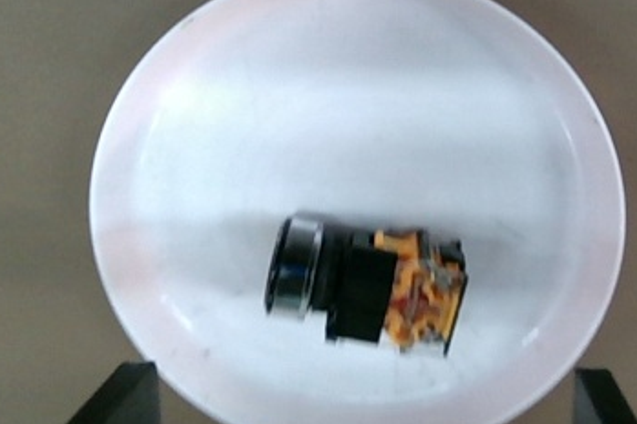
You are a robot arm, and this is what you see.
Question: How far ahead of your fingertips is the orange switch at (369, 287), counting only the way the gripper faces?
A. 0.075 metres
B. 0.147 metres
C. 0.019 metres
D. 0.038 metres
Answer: A

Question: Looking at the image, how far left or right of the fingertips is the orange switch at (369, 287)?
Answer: left by 0.005 metres

